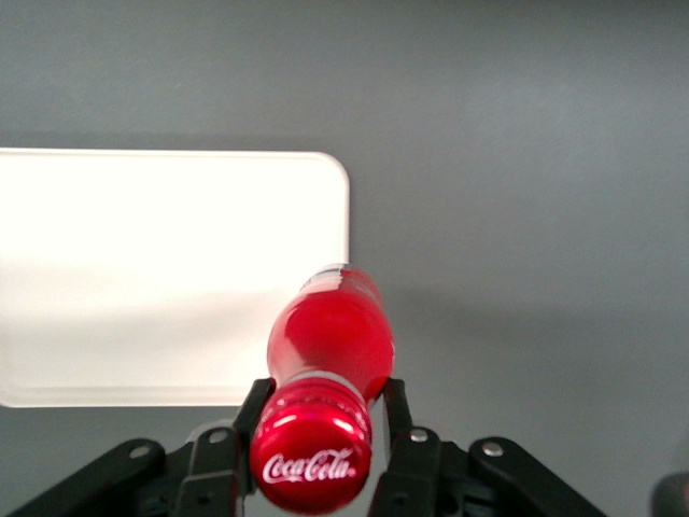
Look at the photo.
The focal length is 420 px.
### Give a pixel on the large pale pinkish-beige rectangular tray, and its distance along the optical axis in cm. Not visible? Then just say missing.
x=151, y=269, 42.8 cm

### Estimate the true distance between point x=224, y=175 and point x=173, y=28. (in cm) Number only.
14.7

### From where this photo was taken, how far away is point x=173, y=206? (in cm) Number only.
42.1

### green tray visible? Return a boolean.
False

